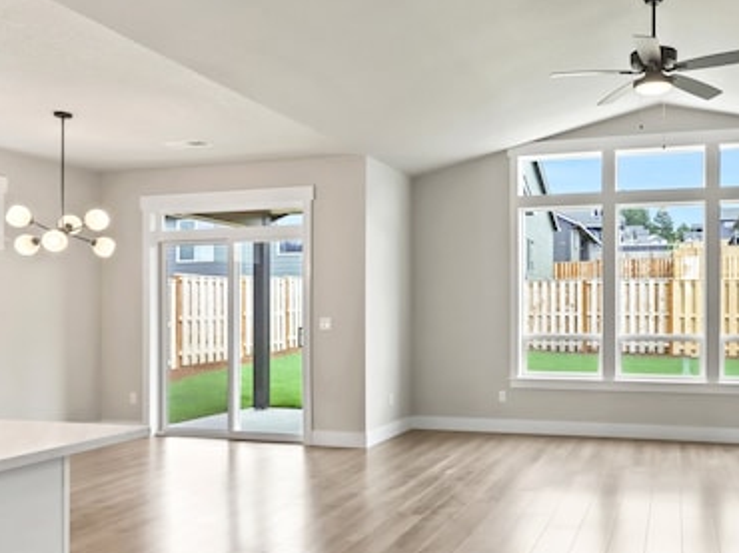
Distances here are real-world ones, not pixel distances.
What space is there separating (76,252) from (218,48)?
4.20 m

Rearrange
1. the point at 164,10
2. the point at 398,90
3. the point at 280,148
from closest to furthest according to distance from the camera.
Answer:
the point at 164,10 → the point at 398,90 → the point at 280,148

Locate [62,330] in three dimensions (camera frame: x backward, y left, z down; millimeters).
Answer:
(-7616, 3055, 557)

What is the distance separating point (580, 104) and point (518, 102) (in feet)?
2.56

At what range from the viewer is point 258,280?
7.43 metres

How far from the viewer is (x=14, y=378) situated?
706 cm

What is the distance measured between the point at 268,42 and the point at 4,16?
1.33 metres

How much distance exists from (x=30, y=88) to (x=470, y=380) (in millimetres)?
4812

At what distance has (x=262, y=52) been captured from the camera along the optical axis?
4.50 meters

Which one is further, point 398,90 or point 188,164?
point 188,164

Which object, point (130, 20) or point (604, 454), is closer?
point (130, 20)

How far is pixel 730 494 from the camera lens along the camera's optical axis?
465cm

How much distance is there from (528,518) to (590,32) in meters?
3.30

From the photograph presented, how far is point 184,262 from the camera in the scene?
784cm

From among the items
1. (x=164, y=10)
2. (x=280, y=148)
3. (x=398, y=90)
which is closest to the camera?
(x=164, y=10)

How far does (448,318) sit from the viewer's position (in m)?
7.74

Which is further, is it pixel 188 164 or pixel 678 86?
pixel 188 164

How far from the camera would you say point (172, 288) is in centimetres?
788

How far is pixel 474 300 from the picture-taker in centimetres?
761

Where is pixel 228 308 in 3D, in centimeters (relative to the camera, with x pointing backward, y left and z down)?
(-750, 141, 34)

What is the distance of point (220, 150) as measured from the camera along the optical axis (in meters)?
6.96

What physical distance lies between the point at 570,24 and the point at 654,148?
9.75 ft

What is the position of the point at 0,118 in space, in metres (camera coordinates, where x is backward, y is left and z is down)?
(-5.93, 2.81, -1.21)
